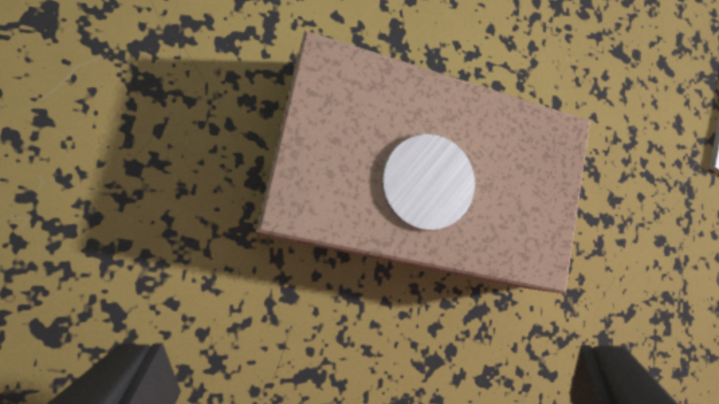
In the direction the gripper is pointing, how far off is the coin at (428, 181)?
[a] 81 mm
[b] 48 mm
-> b
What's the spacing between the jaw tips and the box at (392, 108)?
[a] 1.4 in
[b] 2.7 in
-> b
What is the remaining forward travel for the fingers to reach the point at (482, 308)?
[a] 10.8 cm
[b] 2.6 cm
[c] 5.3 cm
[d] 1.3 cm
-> c
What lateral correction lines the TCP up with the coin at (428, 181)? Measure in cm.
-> 1.2 cm to the right
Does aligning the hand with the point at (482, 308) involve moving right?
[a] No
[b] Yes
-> b
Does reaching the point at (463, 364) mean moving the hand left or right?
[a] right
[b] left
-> a
